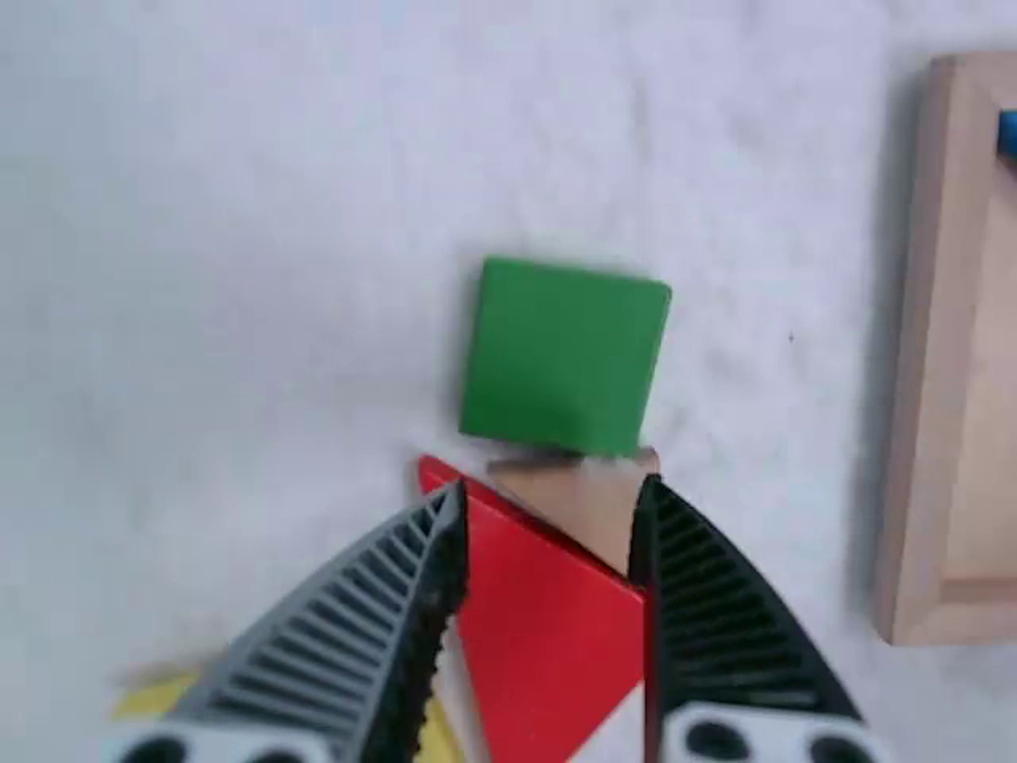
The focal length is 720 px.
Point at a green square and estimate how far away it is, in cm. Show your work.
Position in the image: (564, 356)
Edge pixels: (470, 343), (653, 373)
Apparent size = √((653 − 470)² + (373 − 343)²) = 185 px
Actual size ≈ 3.5 cm
Depth = focal length × actual size ÷ apparent size = 720 × 3.5 ÷ 185 = 13.6 cm
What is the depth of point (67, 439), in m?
0.148
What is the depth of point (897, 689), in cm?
16.6
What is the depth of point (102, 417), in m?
0.146
